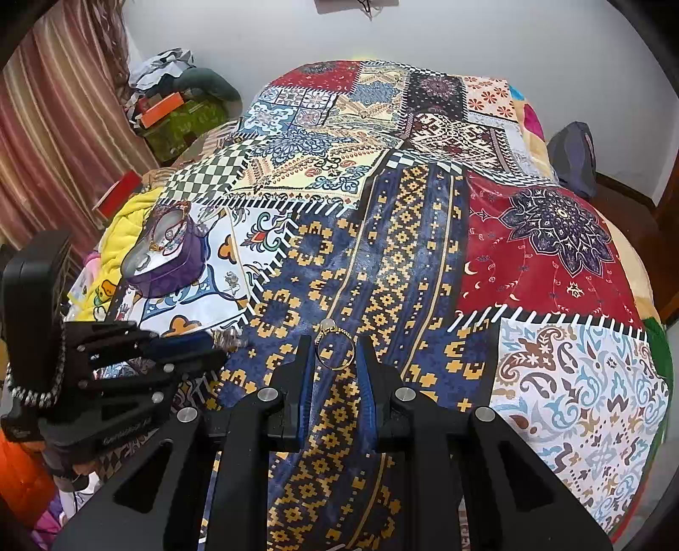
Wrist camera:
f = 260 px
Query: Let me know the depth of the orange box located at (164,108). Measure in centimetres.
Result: 104.8
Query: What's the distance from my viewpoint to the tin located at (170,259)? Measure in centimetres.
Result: 20.3
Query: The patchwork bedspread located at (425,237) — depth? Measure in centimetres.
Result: 20.0
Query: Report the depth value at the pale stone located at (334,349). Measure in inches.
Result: 6.7
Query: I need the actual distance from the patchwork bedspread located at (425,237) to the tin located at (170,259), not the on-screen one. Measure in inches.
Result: 8.7
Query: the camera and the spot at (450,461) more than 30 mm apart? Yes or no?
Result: yes
